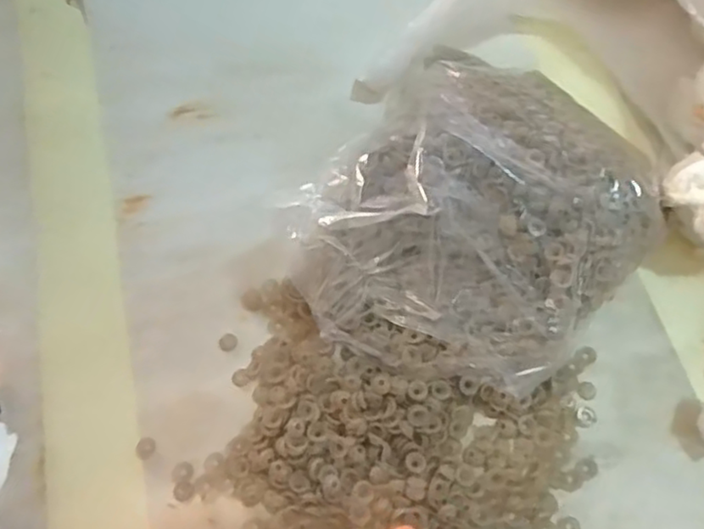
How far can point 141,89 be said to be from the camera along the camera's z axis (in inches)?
16.03

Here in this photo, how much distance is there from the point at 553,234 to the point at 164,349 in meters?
0.20

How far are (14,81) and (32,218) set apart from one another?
0.346ft

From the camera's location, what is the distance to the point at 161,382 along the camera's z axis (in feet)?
1.09

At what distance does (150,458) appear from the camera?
320mm

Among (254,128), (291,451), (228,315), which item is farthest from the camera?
(254,128)

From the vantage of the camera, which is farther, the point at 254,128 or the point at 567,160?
the point at 254,128

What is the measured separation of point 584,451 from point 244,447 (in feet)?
0.52

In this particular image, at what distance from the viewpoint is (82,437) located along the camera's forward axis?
1.060 feet

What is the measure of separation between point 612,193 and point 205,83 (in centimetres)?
24.9

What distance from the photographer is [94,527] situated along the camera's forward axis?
0.31 metres

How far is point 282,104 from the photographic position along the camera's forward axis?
41.2 cm

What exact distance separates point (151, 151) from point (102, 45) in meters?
0.09

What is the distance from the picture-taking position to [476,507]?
12.18 inches

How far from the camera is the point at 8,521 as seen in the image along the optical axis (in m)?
0.31

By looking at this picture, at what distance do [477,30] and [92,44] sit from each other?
0.25 m

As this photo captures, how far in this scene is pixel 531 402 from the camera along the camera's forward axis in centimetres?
32.7

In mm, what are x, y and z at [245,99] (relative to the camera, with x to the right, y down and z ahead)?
(-67, -103, 414)

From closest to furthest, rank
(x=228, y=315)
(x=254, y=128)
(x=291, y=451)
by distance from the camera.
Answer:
(x=291, y=451) → (x=228, y=315) → (x=254, y=128)

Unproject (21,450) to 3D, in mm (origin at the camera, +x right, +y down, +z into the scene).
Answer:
(-153, 85, 318)

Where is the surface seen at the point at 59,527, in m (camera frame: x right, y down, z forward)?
(-0.130, 0.116, 0.307)

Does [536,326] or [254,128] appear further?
[254,128]
